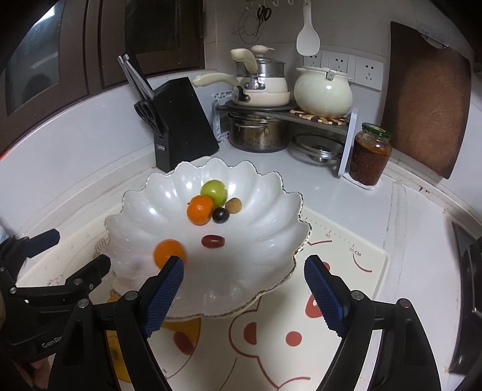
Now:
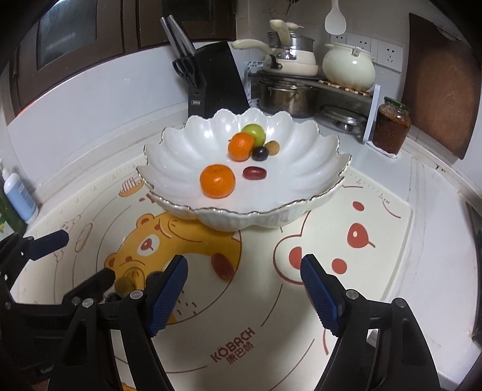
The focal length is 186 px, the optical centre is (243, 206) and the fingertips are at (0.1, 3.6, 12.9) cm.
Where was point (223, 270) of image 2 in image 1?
[184, 346]
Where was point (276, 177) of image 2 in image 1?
[234, 244]
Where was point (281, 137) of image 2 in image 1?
[243, 193]
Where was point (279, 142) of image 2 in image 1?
[241, 199]
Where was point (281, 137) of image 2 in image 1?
[243, 192]
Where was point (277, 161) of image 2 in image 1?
[238, 220]
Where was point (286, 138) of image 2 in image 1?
[248, 193]
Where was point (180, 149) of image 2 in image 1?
[142, 214]
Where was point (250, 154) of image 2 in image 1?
[210, 216]
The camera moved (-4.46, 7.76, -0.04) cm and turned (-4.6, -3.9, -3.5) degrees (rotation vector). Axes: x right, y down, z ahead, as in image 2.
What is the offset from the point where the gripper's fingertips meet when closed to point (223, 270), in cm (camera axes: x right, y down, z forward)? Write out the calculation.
Same point in image 1: (184, 346)
Lens distortion: too large to triangulate
Estimated depth ≈ 18.3 cm
Right of the camera ≈ -2.1 cm
Down from the camera ≈ 6.5 cm
Offset = (right, down, depth) − fingertips = (-2.1, 6.5, 18.3) − (0.1, 3.6, 12.9) = (-2.2, 2.9, 5.4) cm
Is that point where the fingertips would close? no
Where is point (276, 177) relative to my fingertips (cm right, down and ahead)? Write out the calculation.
Same point in image 1: (234, 244)
Lens distortion: small
With the camera's turn undone = (234, 244) rotated by (4.6, 3.9, 3.5) degrees = (245, 228)
Parallax in y = 228 − 177 = 51 px
Pixels from centre = 228 − 206 = 22 px
Depth = (focal length × move down − pixels from centre × move ahead) ÷ parallax = (186 × 7.76 − 22 × (-0.04)) ÷ 51 = (1443.36 − (-0.88)) ÷ 51 = 1444.24 ÷ 51 = 28.3 cm
Right of the camera = (x − centre x) × depth ÷ focal length = (276 − 243) × 28.3 ÷ 186 = 5.0 cm
Down from the camera = (y − centre y) × depth ÷ focal length = (177 − 206) × 28.3 ÷ 186 = -4.4 cm
Offset = (right, down, depth) − fingertips = (5.0, -4.4, 28.3) − (0.1, 3.6, 12.9) = (4.9, -8.0, 15.4) cm
Is that point where the fingertips would close? no
